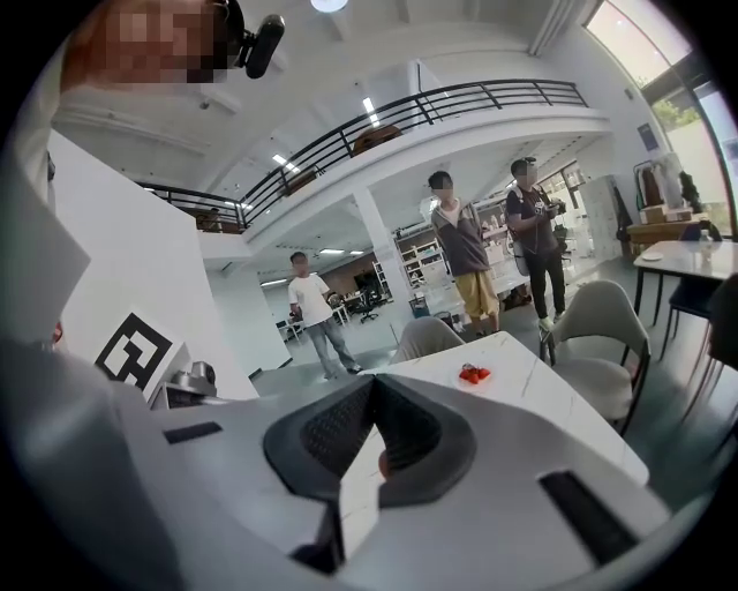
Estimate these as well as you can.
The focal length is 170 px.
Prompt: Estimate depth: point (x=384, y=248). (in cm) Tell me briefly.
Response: The distance from the camera to point (x=384, y=248) is 231.8 centimeters.

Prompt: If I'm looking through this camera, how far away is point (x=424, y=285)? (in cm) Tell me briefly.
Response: The depth of point (x=424, y=285) is 241.3 centimeters.

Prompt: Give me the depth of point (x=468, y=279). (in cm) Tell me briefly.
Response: Point (x=468, y=279) appears at a camera distance of 154.3 centimeters.

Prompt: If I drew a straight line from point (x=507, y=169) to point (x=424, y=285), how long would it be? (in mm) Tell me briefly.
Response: The estimated distance from point (x=424, y=285) to point (x=507, y=169) is 3389 millimeters.

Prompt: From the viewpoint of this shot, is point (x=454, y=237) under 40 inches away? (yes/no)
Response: No

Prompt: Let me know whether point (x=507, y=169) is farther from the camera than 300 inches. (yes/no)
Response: No

